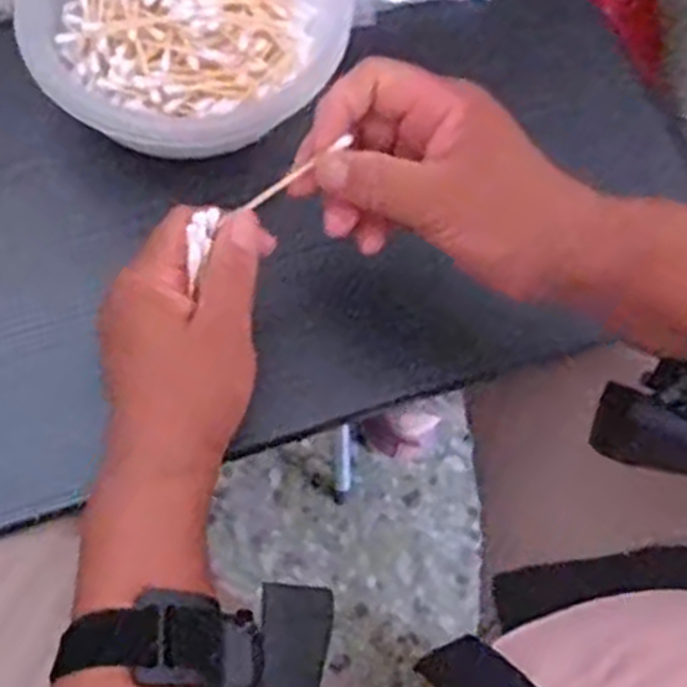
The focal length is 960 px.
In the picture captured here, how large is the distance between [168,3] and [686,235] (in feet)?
0.90

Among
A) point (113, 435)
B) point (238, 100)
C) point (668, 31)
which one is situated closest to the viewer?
point (113, 435)

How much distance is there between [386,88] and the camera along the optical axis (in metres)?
0.41

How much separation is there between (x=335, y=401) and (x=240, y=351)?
90mm

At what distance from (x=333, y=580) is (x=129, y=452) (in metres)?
0.57

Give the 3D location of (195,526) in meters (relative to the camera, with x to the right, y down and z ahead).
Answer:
(-0.058, 0.072, 0.369)

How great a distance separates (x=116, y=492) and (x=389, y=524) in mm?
610

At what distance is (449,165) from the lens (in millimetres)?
411

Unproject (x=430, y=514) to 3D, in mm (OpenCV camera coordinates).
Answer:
(85, 171, 965)

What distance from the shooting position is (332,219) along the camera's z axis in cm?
42.9

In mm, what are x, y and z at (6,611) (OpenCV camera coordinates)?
(-160, 127, 437)

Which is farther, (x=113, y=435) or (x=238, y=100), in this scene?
(x=238, y=100)

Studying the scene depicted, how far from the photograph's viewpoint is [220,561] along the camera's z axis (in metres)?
0.91

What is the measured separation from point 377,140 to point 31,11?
7.68 inches

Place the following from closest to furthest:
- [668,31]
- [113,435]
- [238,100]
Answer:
[113,435], [238,100], [668,31]

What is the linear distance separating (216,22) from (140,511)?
0.851 feet

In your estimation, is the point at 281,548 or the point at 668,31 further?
the point at 281,548

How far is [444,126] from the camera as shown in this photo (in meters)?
0.41

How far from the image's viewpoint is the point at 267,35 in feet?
1.68

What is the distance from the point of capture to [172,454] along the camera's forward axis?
1.251ft

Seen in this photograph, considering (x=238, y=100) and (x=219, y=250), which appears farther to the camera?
(x=238, y=100)

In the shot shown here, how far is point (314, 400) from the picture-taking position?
477 millimetres

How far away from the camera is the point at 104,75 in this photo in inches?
19.11
